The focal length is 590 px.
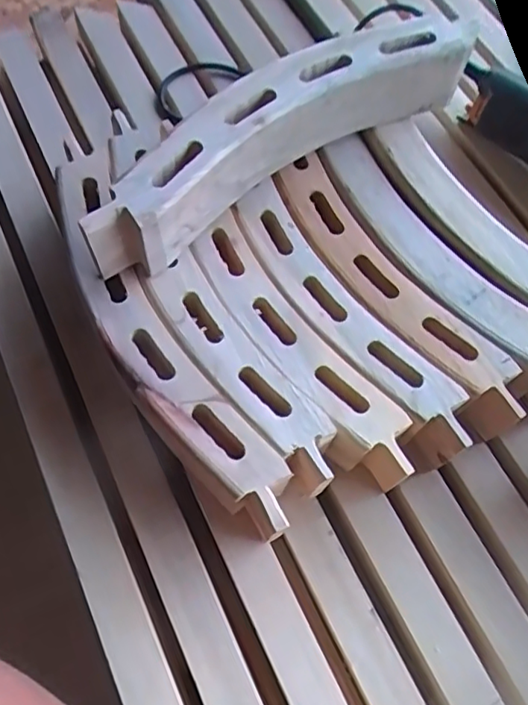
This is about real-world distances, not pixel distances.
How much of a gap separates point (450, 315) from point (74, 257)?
272 millimetres

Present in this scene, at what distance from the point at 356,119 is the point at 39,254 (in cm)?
27.9

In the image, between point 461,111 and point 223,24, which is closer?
point 461,111

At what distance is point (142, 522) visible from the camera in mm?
433

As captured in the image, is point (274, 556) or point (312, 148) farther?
point (312, 148)

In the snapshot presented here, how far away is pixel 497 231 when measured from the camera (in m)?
0.459

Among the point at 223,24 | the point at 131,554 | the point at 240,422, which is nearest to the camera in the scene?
the point at 240,422

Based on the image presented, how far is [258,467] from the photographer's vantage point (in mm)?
373

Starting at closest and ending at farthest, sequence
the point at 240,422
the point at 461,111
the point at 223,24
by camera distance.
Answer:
the point at 240,422
the point at 461,111
the point at 223,24

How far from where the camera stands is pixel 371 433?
0.399 metres

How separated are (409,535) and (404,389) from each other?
0.117 metres

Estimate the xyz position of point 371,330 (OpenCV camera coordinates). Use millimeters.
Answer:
(77, -16, 427)

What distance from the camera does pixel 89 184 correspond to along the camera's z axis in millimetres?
449

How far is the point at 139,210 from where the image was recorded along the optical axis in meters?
0.376

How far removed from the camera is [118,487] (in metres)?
0.440

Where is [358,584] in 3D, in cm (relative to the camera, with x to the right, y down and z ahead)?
(6.6, 16.3, 42.0)

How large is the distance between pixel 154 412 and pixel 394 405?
0.529 ft

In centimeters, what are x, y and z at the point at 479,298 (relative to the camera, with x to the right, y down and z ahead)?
(15.9, -4.0, 44.1)

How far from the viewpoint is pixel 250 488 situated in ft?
1.206

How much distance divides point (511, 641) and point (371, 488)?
0.472ft

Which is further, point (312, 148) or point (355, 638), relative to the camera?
point (312, 148)

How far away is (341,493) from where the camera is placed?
444mm

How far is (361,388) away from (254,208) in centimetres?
16.4
